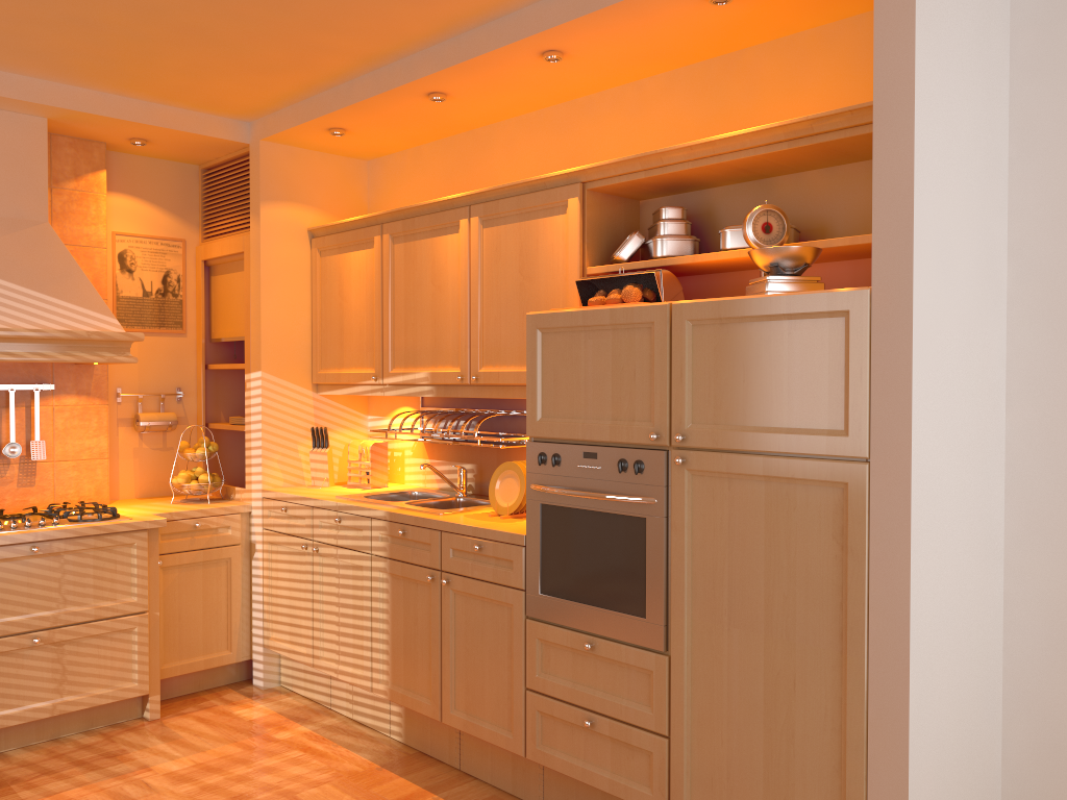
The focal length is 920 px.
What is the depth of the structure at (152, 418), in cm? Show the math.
Edge pixels: (116, 396), (182, 396)
Actual size ≈ 33.0 cm
Size in pixels = 182 − 116 = 66 px
Distance from the camera = focal length × actual size ÷ size in pixels = 920 × 33.0 ÷ 66 = 460.0 cm
